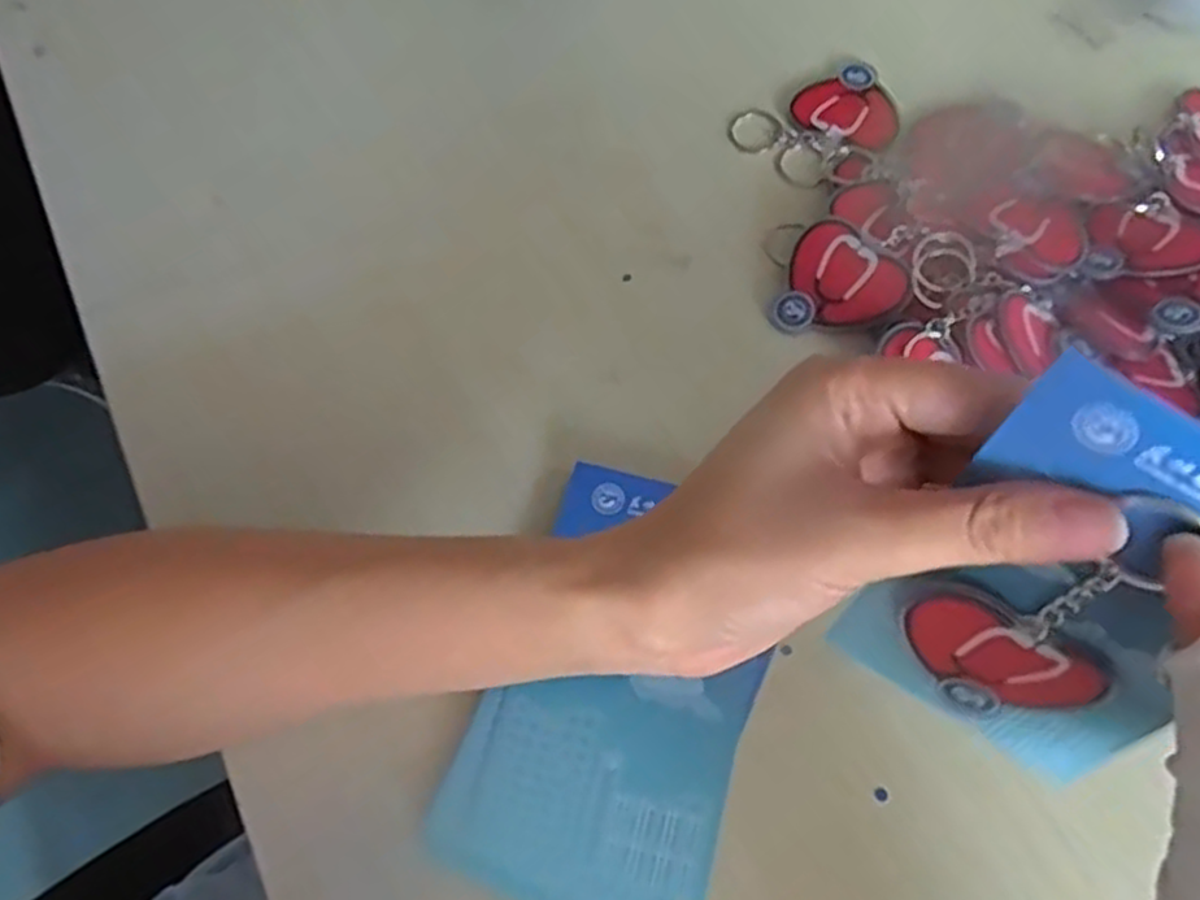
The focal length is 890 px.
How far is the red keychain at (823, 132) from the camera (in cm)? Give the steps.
Endpoints: (740, 152), (884, 86)
Actual span ≈ 7.3 cm
Span in pixels = √((884 - 740)² + (152 - 86)²) = 158 px
Depth = focal length × actual span / span in pixels = 890 × 7.3 / 158 = 41.1 cm
